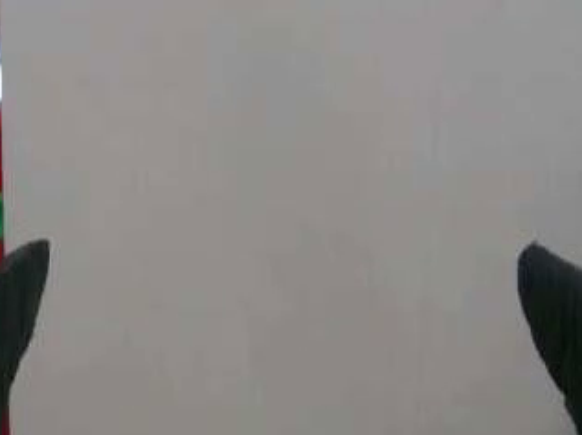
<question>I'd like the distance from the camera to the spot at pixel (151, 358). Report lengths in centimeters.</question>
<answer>47.5 centimeters</answer>
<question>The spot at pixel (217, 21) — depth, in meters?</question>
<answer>0.455 meters</answer>
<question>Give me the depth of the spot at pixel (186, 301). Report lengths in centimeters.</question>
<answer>47.0 centimeters</answer>
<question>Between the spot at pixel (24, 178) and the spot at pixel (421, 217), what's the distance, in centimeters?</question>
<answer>31.7 centimeters</answer>
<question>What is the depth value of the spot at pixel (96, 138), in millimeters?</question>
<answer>469 millimeters</answer>
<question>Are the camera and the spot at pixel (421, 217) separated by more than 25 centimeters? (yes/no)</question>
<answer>yes</answer>
